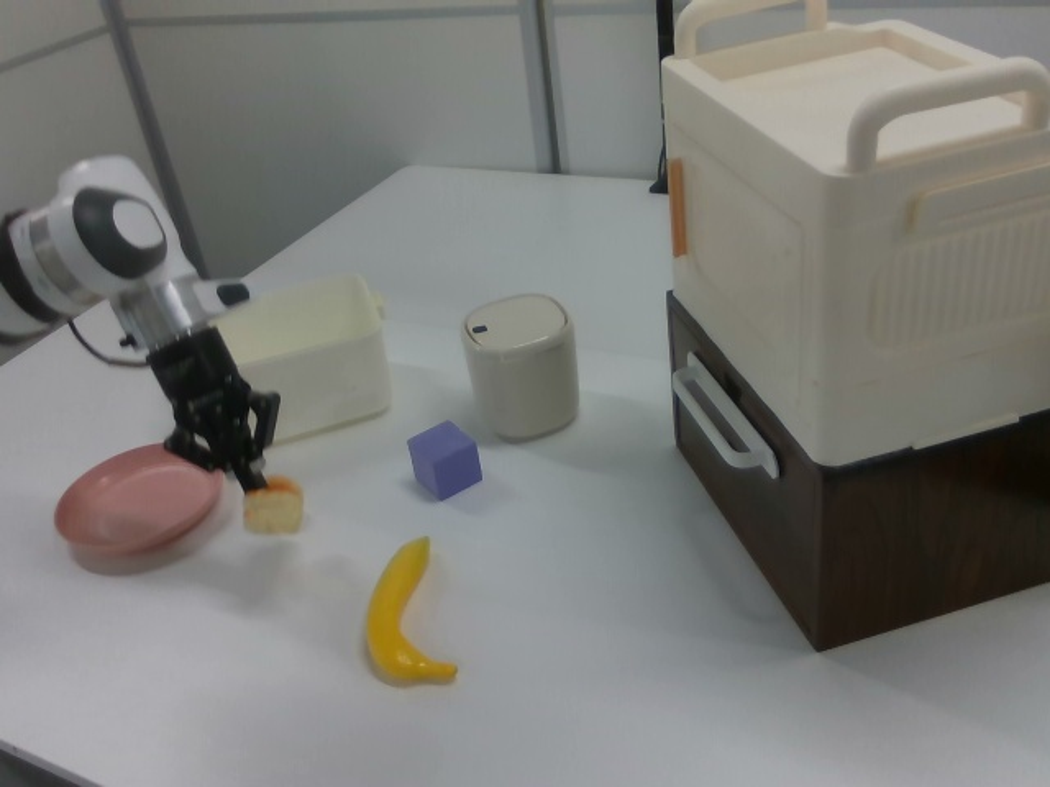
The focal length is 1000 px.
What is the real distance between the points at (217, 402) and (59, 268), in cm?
20.1
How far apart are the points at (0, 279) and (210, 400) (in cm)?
22.3
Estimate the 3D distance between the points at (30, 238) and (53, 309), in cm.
6.5
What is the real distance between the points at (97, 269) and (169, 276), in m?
0.102
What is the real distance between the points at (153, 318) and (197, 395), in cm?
9.2
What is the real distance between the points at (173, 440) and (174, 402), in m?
0.039
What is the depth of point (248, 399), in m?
1.005
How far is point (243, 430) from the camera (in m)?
1.016
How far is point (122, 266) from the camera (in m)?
0.877
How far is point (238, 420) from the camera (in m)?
1.005
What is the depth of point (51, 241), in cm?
85.5
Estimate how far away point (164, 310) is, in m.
0.958
